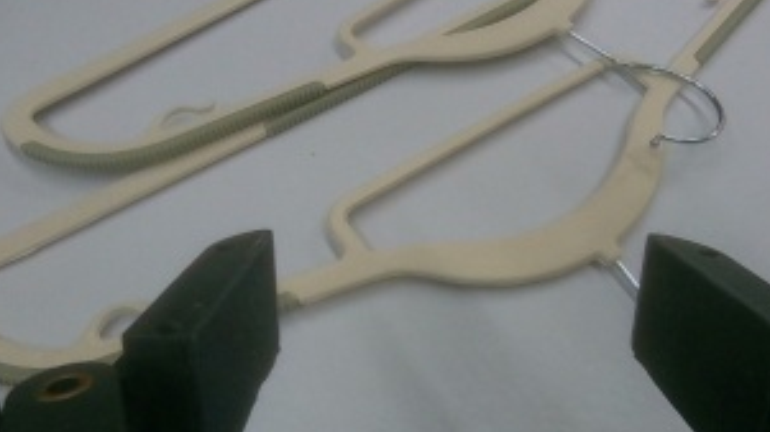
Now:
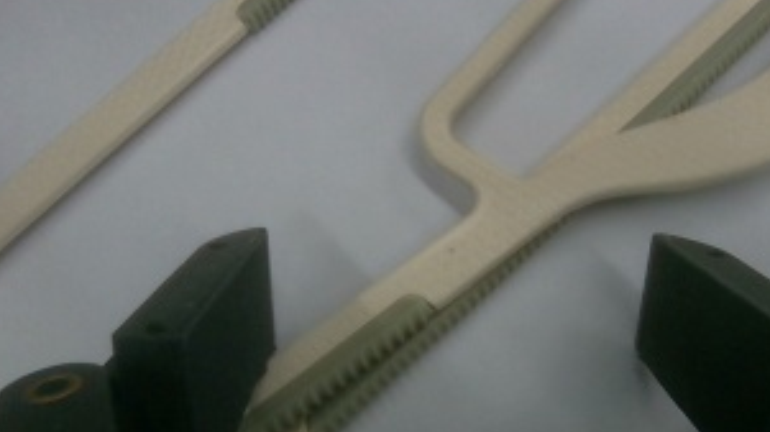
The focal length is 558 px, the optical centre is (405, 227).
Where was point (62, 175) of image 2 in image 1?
[176, 35]
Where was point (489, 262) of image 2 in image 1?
[354, 81]
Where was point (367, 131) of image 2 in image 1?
[315, 33]
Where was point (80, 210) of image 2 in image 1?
[181, 48]
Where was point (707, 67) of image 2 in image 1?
[478, 23]
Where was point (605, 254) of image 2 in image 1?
[408, 87]
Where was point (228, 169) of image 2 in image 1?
[250, 40]
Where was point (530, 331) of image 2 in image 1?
[366, 110]
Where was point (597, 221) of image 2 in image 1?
[408, 75]
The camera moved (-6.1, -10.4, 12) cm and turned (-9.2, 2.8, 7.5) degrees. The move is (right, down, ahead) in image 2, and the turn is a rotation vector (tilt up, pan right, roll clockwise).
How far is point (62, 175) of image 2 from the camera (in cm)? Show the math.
Match in image 1: (176, 35)
Lens distortion: small
Without the rotation = (176, 35) rotated by (9.2, -2.8, -7.5) degrees = (95, -40)
Shift in y = -40 - 175 = -215 px
Pixels from centre = -40 - 227 = -267 px
Depth = (focal length * move down - pixels from centre * move ahead) / shift = (558 * (-10.4) - (-267) * 12) / (-215) = (-5803.2 - (-3204)) / (-215) = -2599.2 / (-215) = 12.1 cm
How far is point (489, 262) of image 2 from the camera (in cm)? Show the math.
Match in image 1: (354, 81)
Lens distortion: small
Without the rotation = (354, 81) rotated by (9.2, -2.8, -7.5) degrees = (297, -10)
Shift in y = -10 - 262 = -272 px
Pixels from centre = -10 - 227 = -237 px
Depth = (focal length * move down - pixels from centre * move ahead) / shift = (558 * (-10.4) - (-237) * 12) / (-272) = (-5803.2 - (-2844)) / (-272) = -2959.2 / (-272) = 10.9 cm
